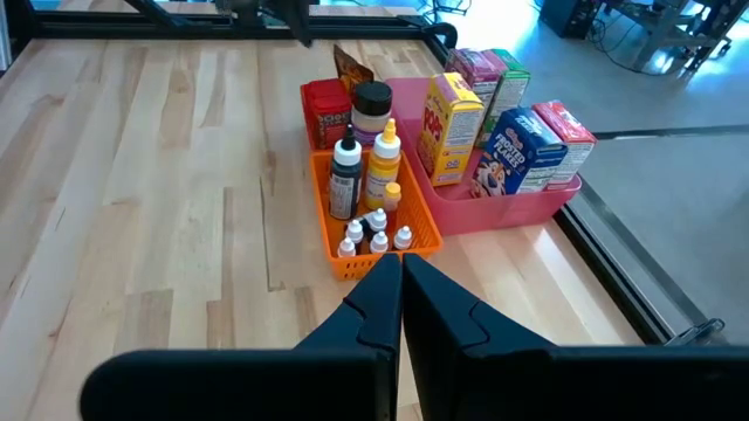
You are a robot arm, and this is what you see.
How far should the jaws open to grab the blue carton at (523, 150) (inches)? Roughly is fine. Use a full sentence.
The blue carton at (523, 150) measures 3 inches across.

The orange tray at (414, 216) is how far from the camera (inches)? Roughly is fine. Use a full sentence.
Looking through the camera, the orange tray at (414, 216) is about 16 inches away.

